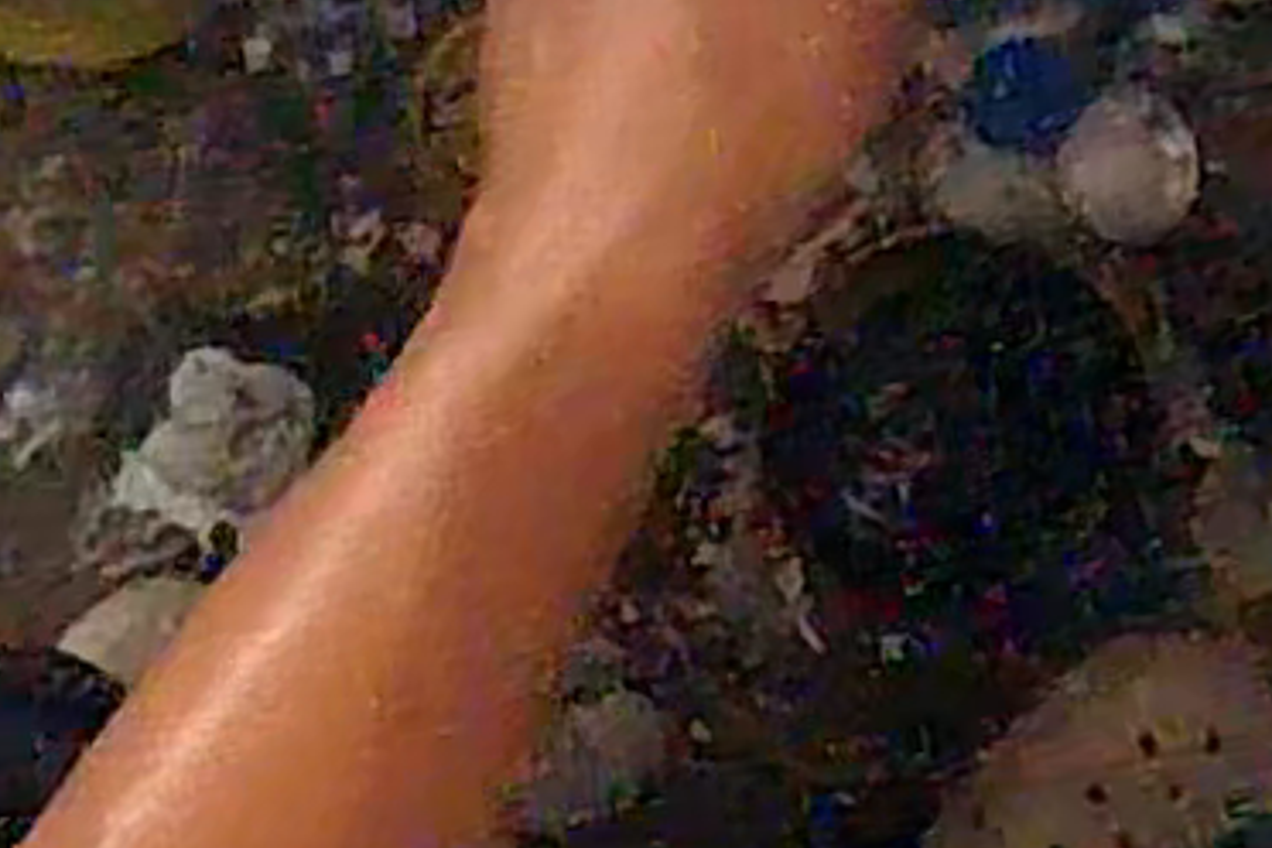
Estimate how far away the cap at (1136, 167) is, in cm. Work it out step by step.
Endpoints: (1127, 86), (1127, 248)
Physical size ~ 6.3 cm
Size in the image = 248 - 86 = 162 px
Focal length ~ 1950 px
Distance from the camera = focal length * physical size / size in the image = 1950 * 6.3 / 162 = 75.8 cm
